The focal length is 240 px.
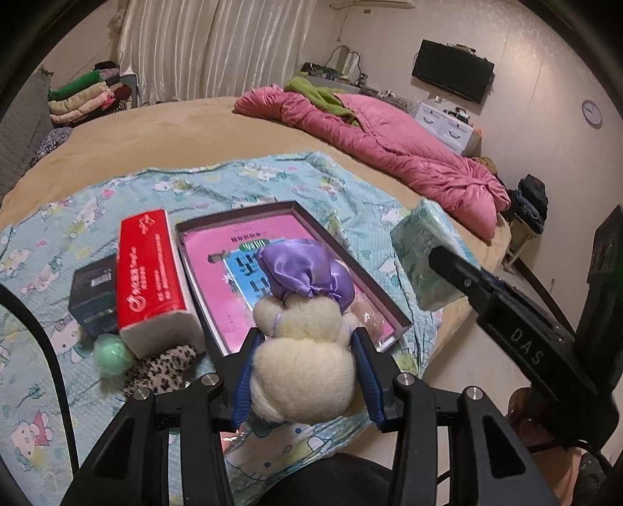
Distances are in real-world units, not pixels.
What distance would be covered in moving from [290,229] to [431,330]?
0.948 feet

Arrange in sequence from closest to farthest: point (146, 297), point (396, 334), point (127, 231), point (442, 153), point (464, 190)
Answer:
point (146, 297)
point (127, 231)
point (396, 334)
point (464, 190)
point (442, 153)

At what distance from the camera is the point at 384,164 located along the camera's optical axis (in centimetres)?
72.0

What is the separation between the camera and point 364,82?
2.137 m

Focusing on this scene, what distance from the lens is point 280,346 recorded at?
3.74 inches

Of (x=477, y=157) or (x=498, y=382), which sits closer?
(x=498, y=382)

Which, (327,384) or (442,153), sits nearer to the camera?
(327,384)

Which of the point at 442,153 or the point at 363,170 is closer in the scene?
the point at 363,170

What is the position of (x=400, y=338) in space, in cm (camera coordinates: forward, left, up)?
(31.2, -12.8, -9.3)

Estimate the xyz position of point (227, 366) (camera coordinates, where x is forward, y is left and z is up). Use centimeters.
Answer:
(8.5, 3.2, -3.7)

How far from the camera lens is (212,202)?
0.440 metres

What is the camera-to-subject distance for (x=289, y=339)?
0.099m

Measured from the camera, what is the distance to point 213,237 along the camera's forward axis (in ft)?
1.162

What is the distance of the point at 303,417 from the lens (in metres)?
0.084

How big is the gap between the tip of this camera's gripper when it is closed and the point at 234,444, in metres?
0.158

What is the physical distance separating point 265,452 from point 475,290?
227 mm

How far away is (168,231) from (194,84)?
274.5 centimetres

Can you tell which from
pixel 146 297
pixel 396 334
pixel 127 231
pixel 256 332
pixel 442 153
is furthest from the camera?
pixel 442 153

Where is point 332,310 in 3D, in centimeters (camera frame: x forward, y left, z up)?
(10.8, -1.1, -1.7)

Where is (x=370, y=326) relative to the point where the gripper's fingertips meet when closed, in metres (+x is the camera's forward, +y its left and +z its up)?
(0.136, -0.071, -0.028)

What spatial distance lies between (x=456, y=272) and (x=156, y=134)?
998mm

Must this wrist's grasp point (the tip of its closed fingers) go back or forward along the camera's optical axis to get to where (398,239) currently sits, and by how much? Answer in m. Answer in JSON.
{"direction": "forward", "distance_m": 0.056}

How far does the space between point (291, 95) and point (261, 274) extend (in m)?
0.962

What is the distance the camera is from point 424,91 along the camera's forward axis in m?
1.681

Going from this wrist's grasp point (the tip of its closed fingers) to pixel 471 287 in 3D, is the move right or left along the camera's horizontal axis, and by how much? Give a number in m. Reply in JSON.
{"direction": "right", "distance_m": 0.097}

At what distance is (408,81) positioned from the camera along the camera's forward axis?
175.1cm

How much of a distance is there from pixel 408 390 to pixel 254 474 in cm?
20.5
